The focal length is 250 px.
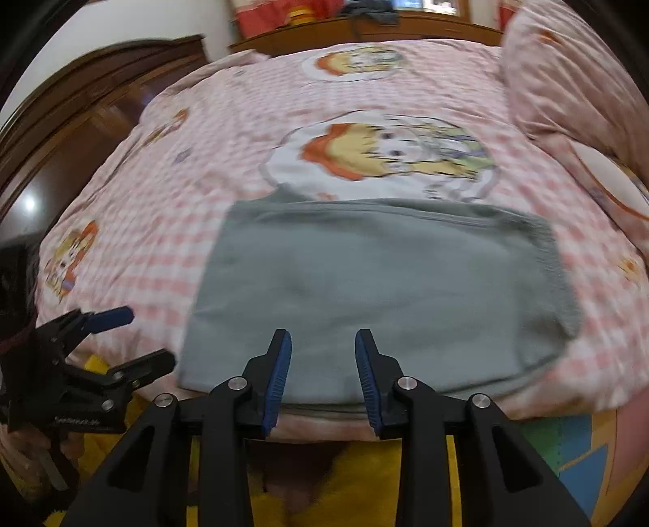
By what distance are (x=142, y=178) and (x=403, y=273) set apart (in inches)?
24.14

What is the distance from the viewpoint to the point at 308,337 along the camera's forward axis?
0.580 ft

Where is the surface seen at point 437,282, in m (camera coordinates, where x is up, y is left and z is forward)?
(-0.008, -0.082, 0.171)

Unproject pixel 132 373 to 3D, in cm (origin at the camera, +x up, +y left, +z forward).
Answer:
(-6.4, 12.1, 11.3)

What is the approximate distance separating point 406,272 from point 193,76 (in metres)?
1.33

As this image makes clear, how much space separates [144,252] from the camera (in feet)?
0.93

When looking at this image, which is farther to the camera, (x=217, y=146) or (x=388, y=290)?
(x=217, y=146)

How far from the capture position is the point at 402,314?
166 mm

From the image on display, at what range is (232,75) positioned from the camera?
74.0 centimetres

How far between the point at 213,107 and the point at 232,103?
0.257 ft

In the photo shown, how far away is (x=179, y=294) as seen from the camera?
228 mm

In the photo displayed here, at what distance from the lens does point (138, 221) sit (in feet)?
1.13

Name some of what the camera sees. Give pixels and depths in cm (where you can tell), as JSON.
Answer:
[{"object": "bunched pink duvet", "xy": [567, 81]}, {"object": "pink checked bed cover", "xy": [161, 170], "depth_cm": 45.1}, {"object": "grey pants", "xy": [365, 292], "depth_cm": 18.1}]

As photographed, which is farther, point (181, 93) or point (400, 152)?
point (181, 93)

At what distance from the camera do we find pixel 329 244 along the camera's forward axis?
0.21 m

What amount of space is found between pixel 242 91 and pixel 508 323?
3.057 feet

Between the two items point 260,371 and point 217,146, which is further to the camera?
point 217,146

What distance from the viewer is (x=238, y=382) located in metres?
0.08
